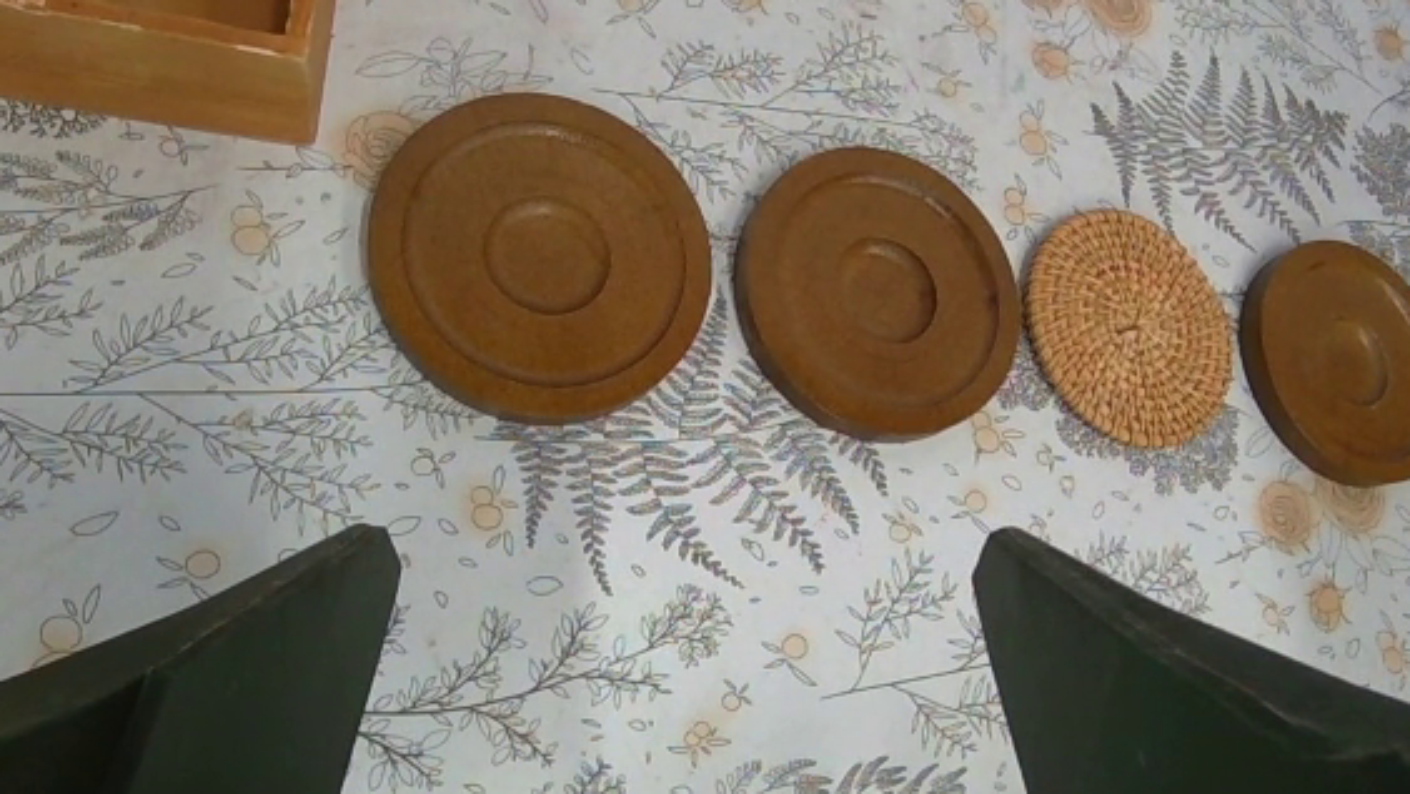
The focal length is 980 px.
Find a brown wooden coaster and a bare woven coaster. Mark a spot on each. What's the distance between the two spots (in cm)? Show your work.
Brown wooden coaster: at (1343, 351), depth ≈ 41.6 cm
Bare woven coaster: at (1128, 316), depth ≈ 38.4 cm
Difference across the image ≈ 10.9 cm
Depth difference = 41.6 - 38.4 = 3.2 cm
Total distance = sqrt(difference across the image^2 + depth difference^2) = sqrt(10.9^2 + 3.2^2) = 11.4 cm
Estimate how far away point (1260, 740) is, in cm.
7.7
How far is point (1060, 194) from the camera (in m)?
0.396
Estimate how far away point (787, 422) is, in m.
0.332
